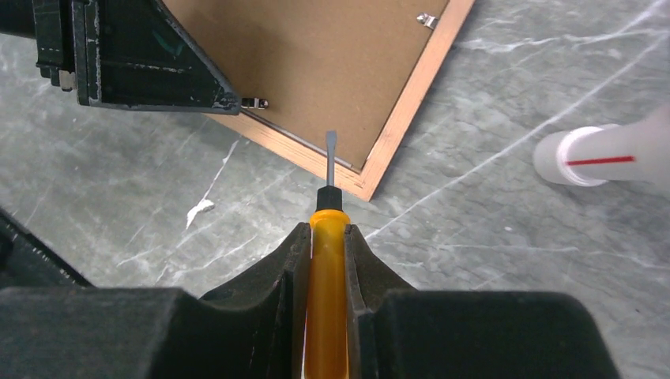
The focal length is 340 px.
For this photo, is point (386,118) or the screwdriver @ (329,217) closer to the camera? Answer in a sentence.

In the depth comparison of point (386,118) and the screwdriver @ (329,217), the closer one is the screwdriver @ (329,217).

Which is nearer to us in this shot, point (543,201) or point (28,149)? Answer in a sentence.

Comparing point (543,201) with point (28,149), the nearer to the camera is point (543,201).

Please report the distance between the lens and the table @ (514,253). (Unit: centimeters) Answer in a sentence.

The distance from the camera to the table @ (514,253) comes out to 24.4 cm.

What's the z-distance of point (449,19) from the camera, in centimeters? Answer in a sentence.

Relative to the camera, point (449,19) sits at a depth of 22.9 cm.

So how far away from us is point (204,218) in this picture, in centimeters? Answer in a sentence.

In this image, the depth of point (204,218) is roughly 29.0 cm.

